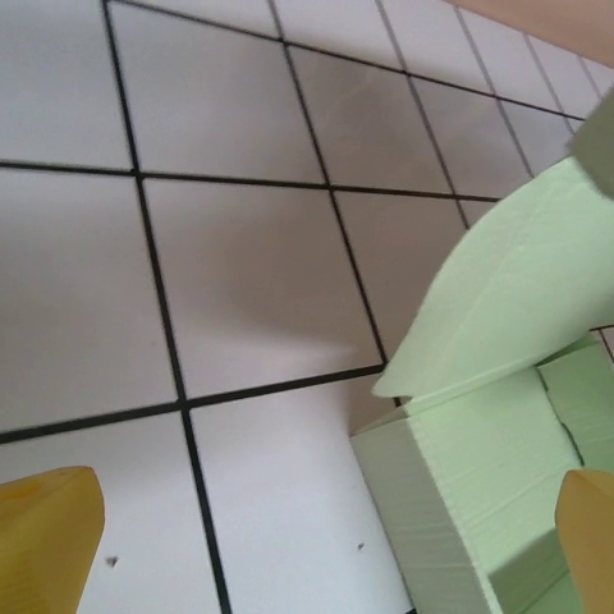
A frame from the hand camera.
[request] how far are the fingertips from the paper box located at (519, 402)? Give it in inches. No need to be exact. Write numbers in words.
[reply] Nine inches.
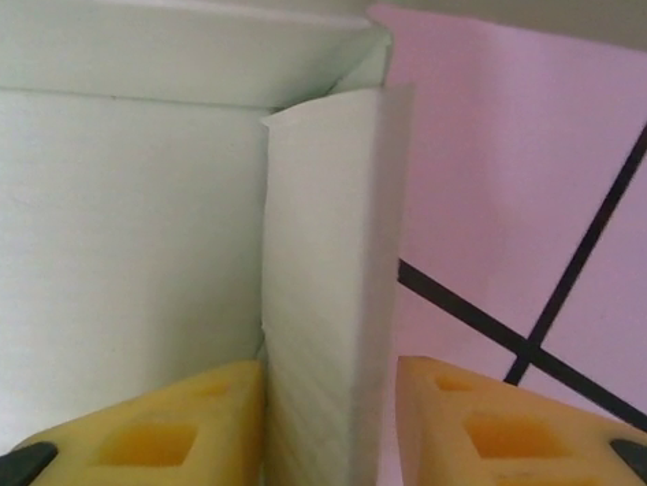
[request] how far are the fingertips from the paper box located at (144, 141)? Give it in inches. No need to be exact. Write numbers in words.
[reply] Two inches.
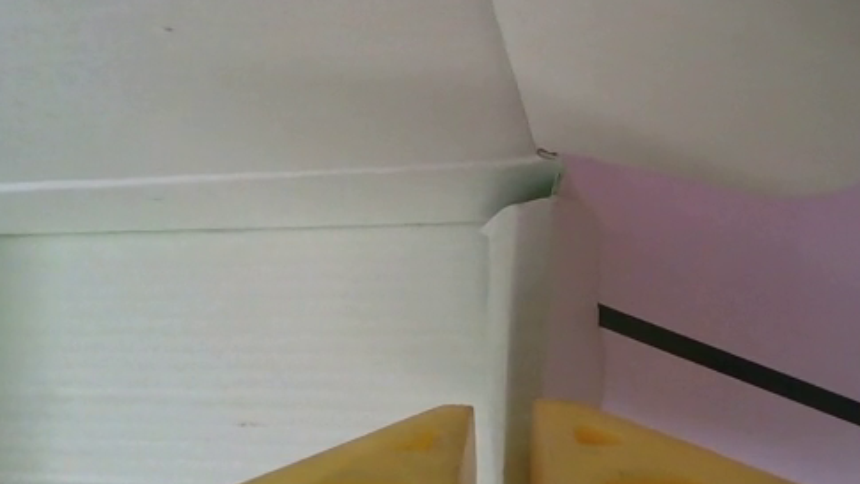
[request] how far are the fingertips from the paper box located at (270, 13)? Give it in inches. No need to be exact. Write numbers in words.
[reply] Four inches.
